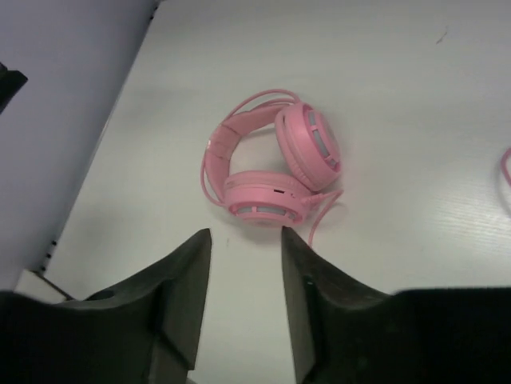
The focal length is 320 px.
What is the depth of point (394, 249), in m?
0.342
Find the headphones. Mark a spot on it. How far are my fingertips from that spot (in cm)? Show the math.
Where the fingertips would meet: pixel (246, 235), depth ≈ 14.9 cm
Headphones: pixel (263, 198), depth ≈ 33.1 cm
Forward = object depth - fingertip depth = 33.1 - 14.9 = 18.2 cm
Right of the fingertips ≈ 1.2 cm
Down from the fingertips ≈ -1.5 cm
Distance = √(forward² + right² + down²) = √(18.2² + 1.2² + (-1.5)²) = 18.3 cm
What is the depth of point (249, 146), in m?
0.489
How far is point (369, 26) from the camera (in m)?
0.447
